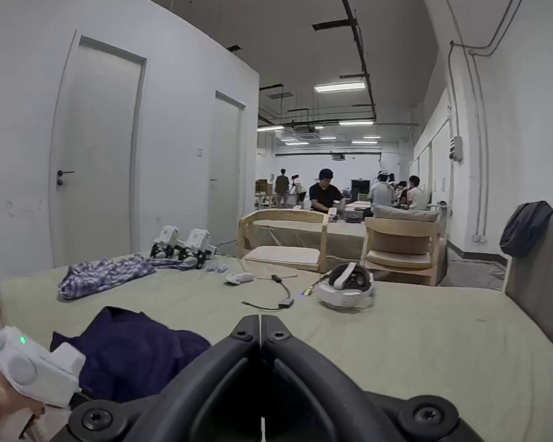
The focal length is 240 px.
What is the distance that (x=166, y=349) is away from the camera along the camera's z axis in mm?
399

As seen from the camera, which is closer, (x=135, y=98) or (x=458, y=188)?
(x=135, y=98)

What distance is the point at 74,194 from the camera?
1.531 metres

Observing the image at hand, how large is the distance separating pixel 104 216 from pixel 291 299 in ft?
6.392

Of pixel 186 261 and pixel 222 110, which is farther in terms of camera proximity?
pixel 222 110

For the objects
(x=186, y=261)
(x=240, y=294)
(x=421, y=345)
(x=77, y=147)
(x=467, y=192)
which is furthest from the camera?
(x=467, y=192)

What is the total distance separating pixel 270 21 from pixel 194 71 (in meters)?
3.435

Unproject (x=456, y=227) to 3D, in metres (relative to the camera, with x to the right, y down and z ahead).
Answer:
(2.995, 0.139, 3.288)

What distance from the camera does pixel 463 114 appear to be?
273.5cm

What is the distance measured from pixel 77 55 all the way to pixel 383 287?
9.179 feet

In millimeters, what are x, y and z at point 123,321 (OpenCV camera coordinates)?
(-399, 270, 515)

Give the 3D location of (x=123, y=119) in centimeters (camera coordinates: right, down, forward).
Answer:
(-147.4, -97.7, 187.6)

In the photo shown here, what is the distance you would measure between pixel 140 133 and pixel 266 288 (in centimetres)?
207.5

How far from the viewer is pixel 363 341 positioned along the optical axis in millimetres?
562

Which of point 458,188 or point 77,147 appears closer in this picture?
point 77,147

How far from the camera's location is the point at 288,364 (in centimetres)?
7.5

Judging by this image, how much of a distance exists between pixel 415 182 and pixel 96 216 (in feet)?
16.567

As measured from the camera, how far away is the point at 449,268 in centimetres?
256.9

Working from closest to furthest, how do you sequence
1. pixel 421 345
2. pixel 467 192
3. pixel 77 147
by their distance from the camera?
pixel 421 345 < pixel 77 147 < pixel 467 192

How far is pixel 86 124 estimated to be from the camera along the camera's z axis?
1527mm

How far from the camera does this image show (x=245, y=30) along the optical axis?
4.653m

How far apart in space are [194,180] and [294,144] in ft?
16.931

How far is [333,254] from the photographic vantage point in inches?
82.42
